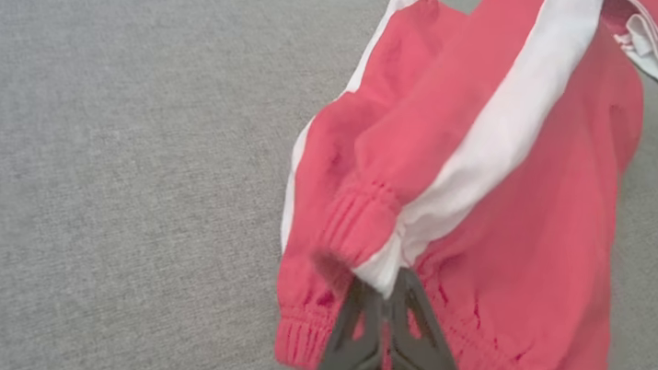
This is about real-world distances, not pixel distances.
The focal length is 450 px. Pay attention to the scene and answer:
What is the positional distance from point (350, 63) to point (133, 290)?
0.176 m

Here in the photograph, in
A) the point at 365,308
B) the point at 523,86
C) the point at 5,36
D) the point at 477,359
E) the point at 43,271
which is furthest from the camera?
the point at 5,36

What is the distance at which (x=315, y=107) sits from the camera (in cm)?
24.2

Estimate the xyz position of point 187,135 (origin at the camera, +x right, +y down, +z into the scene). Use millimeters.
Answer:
(-62, -21, 213)

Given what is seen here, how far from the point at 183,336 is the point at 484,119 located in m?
0.122

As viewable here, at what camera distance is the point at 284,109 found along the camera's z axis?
9.29 inches

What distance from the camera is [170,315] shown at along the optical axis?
0.161 m

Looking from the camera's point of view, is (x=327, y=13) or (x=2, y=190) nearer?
(x=2, y=190)

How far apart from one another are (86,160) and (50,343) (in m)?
0.076

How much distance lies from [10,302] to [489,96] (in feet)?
0.539

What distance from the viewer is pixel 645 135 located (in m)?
0.307

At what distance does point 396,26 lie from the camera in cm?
27.3

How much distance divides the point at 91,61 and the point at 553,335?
9.09 inches

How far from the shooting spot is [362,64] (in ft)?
0.844

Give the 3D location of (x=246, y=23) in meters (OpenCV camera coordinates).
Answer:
(-0.046, -0.092, 0.278)

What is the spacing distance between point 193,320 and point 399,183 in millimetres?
104

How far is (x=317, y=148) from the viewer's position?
0.582 ft

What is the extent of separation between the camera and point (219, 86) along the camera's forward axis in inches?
9.31

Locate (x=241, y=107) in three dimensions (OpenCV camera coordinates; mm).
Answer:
(-41, -37, 231)

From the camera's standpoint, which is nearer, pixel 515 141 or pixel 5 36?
pixel 515 141

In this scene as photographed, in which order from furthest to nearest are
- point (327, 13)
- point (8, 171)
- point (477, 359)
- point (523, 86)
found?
point (327, 13)
point (8, 171)
point (523, 86)
point (477, 359)

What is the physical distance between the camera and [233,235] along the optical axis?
185mm

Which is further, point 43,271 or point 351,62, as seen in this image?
point 351,62
